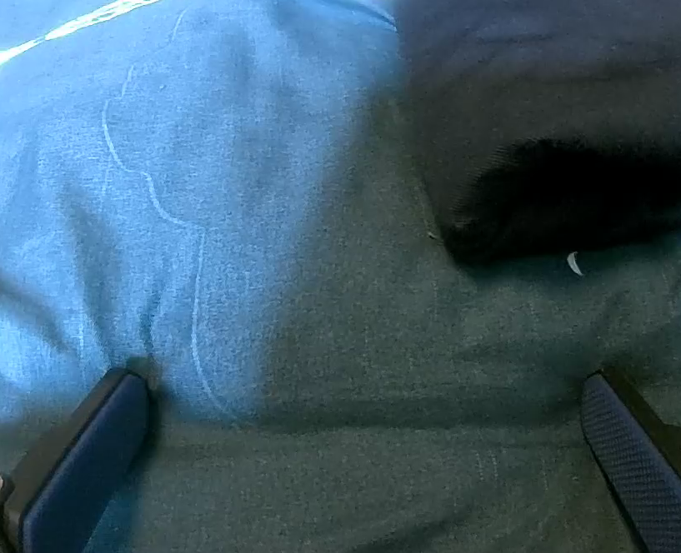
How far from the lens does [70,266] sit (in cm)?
11.8

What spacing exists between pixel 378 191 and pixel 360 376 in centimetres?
4.4

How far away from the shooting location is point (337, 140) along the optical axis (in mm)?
131

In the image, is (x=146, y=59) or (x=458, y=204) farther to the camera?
(x=146, y=59)

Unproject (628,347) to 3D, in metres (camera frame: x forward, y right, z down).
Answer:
(0.087, 0.055, 0.015)

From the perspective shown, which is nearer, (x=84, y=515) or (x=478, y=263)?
(x=84, y=515)

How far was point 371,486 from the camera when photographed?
0.274 feet

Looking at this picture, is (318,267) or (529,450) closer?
(529,450)

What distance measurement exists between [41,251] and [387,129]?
3.90 inches

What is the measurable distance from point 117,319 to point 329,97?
0.279 ft

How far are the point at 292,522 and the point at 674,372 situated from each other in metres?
0.07

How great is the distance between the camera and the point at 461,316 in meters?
0.10

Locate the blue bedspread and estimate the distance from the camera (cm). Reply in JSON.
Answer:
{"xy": [53, 172], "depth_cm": 14.1}

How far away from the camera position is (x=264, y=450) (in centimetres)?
9.0

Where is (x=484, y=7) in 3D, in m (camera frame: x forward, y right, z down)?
(0.120, 0.038, -0.071)

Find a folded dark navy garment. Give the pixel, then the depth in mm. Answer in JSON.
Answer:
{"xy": [636, 48], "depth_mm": 100}

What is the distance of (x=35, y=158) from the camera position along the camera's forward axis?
0.15m

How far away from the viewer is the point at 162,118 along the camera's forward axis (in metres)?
0.15

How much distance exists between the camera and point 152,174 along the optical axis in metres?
0.13
